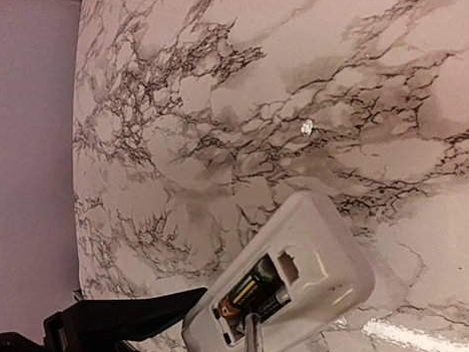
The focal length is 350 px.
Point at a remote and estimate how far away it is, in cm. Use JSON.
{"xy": [322, 262], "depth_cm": 11.6}
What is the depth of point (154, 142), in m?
0.397
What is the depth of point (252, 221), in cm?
29.5
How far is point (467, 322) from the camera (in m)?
0.173
